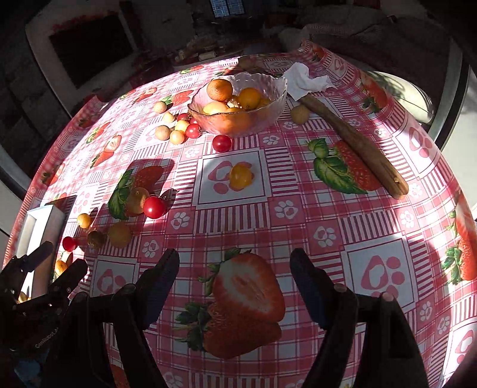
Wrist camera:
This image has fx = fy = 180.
Question: Making a two-panel strip of the white tissue and the orange fruit at <219, 89> arranged as they are in the photo, which panel goes on the right, the white tissue or the orange fruit at <219, 89>?
Answer: the white tissue

Question: In image coordinates where y increases downward, which object has the bigger y value: the yellow-orange tomato at <241, 174> or the orange fruit at <219, 89>?
Answer: the yellow-orange tomato

Question: If my eyes are on the white tissue and I'm where the camera is, should I glance right or left to spot the orange fruit at <219, 89>?
Answer: left

